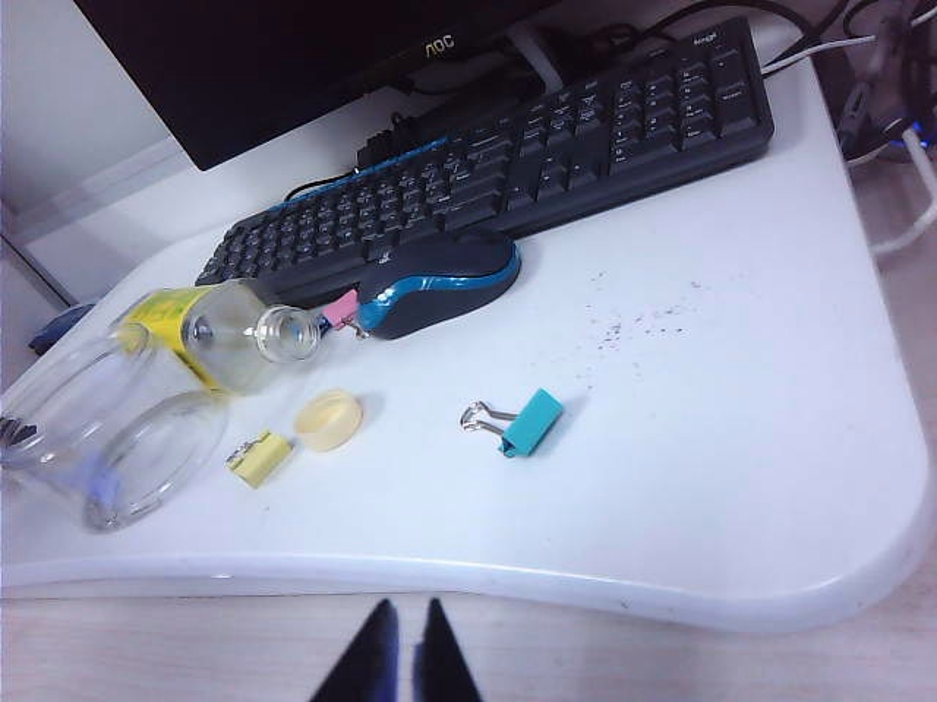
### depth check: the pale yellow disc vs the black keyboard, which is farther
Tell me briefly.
The black keyboard is farther.

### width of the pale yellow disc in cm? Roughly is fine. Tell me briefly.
Close to 3 centimetres.

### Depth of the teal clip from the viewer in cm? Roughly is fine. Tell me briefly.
25 centimetres, roughly.

